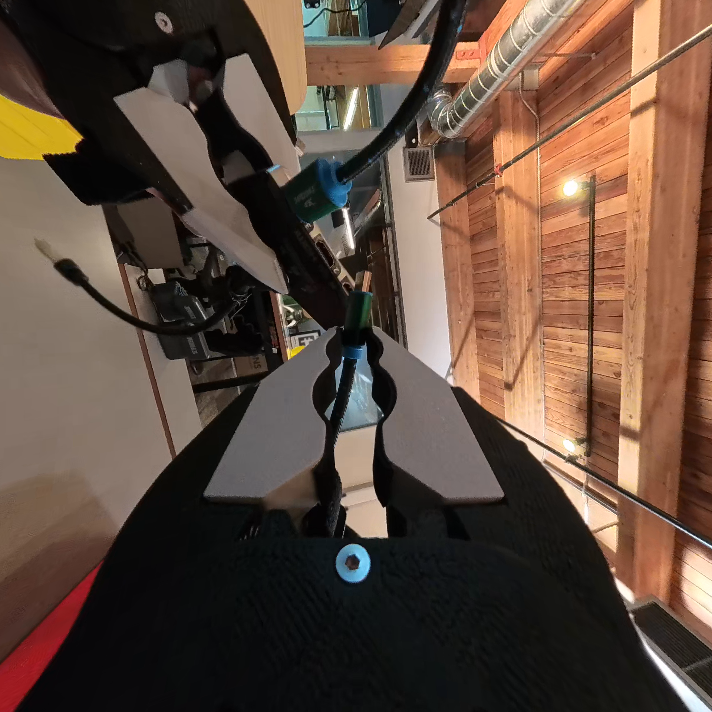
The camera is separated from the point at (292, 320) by 231 cm.
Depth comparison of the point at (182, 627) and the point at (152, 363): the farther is the point at (152, 363).
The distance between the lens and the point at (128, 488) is 44 cm.
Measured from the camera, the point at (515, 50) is 195 cm away.
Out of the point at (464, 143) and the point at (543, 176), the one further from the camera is the point at (464, 143).
